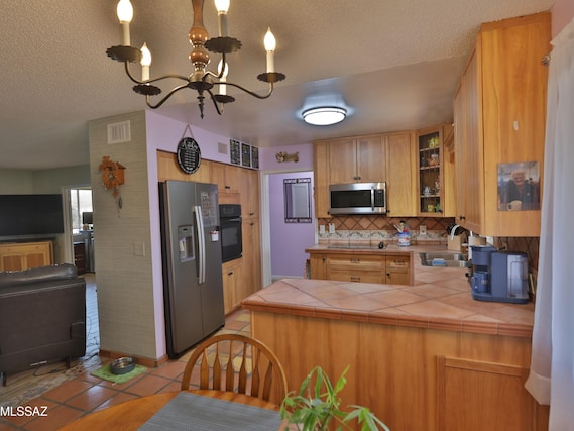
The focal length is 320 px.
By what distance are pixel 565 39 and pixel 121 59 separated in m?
1.53

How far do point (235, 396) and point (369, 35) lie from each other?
5.62 feet

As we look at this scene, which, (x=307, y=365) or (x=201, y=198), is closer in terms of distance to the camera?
(x=307, y=365)

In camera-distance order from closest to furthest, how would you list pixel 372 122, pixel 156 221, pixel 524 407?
pixel 524 407
pixel 156 221
pixel 372 122

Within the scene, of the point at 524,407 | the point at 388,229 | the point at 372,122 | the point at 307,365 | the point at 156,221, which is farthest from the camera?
the point at 388,229

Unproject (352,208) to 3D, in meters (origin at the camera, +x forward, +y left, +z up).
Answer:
(4.25, -0.85, 0.09)

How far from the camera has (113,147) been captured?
2953 mm

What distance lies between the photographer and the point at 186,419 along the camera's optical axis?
1082mm

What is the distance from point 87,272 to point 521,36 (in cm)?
840

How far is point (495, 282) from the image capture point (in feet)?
5.47

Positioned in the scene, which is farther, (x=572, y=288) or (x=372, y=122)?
(x=372, y=122)

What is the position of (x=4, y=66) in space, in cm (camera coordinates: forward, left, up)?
(180, 159, 84)

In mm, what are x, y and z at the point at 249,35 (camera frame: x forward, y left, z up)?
(1563, 181, 866)

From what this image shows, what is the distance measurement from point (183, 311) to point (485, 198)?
2.66 metres

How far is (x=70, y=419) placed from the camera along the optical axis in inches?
87.3

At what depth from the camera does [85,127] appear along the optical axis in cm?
326

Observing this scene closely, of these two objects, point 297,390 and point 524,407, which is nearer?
point 524,407

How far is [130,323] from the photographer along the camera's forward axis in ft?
9.73

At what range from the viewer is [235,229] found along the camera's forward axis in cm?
422

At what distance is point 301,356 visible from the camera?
1.75m

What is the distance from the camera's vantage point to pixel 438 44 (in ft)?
5.57

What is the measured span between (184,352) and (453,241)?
308 centimetres

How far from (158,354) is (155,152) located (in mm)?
1823
